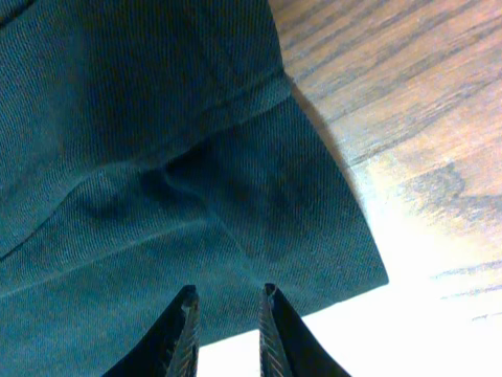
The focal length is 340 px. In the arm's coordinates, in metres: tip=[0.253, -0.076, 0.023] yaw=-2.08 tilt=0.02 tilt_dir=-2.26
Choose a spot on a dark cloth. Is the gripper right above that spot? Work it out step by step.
Dark cloth: at (120, 176)
Spot straight below the gripper: (227, 241)
Offset right in the image ≈ -0.036 m
Offset up in the image ≈ 0.026 m
Image right, in the arm's axes = (cos(yaw), sin(yaw)) = (cos(-2.08), sin(-2.08)) = (-0.487, -0.873)
Image up, in the arm's axes = (-sin(yaw), cos(yaw)) = (0.873, -0.487)
Move = offset right * image right + offset up * image up = -0.036 * (-0.487, -0.873) + 0.026 * (0.873, -0.487) = (0.040, 0.019) m
Target = tip + move = (0.253, -0.076) + (0.040, 0.019) = (0.293, -0.057) m
Distance to move = sqrt(0.040^2 + 0.019^2) = 0.044 m
Lined up (within 0.02 m)? 0.044 >= 0.02, so no
